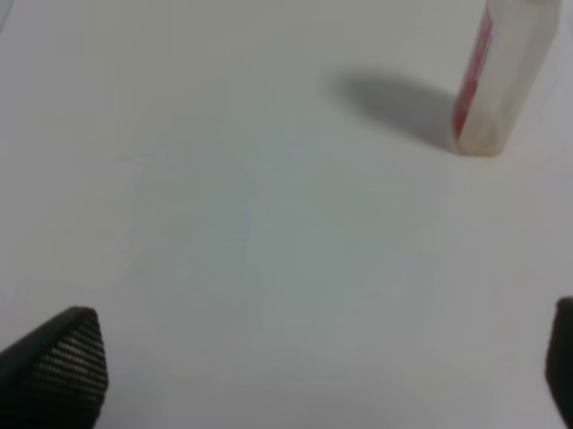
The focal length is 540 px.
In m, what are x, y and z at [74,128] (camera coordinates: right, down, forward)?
(-0.182, -0.072, 0.473)

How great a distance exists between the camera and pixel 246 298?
0.371 meters

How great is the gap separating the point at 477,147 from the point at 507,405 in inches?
8.27

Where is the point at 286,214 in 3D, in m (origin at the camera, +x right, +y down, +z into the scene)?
(0.001, 0.003, 0.415)

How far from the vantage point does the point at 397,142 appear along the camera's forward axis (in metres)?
0.462

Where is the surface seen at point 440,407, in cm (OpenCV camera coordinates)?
(9.1, 11.6, 32.3)

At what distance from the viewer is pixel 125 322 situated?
1.184 feet

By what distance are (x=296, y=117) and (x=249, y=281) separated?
16.9cm

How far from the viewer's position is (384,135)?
0.467m

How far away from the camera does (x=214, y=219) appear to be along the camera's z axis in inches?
16.26

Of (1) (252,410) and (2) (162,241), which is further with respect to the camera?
(2) (162,241)

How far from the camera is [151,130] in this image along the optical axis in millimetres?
471

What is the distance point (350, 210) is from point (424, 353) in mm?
122

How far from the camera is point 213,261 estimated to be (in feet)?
1.279

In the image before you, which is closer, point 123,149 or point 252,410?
point 252,410

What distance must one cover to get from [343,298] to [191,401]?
11.9 centimetres

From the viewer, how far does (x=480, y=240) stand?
1.313ft

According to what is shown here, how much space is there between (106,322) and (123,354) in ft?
0.091

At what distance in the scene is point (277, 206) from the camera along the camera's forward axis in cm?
42.0

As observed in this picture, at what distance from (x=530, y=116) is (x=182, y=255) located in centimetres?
32.3
